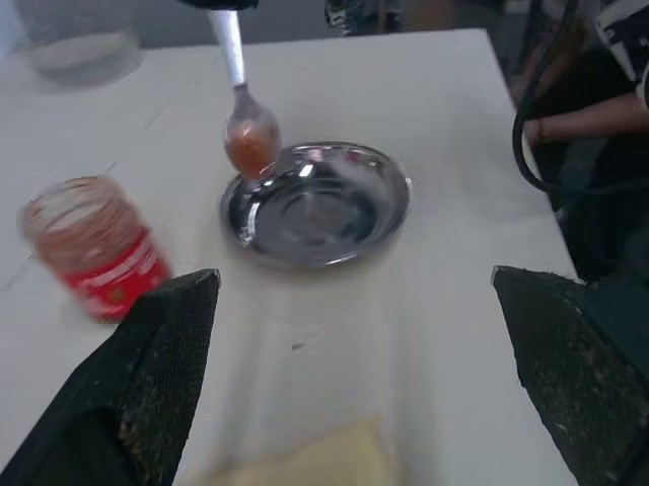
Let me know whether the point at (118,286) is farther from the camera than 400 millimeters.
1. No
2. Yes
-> 1
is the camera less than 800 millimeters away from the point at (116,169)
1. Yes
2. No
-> 1
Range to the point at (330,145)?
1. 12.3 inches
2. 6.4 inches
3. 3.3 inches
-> 1
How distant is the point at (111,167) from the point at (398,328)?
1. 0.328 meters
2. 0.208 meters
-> 1
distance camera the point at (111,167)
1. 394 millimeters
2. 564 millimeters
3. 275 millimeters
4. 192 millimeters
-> 1
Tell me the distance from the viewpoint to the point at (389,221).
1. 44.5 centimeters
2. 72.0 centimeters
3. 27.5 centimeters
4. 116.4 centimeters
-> 3
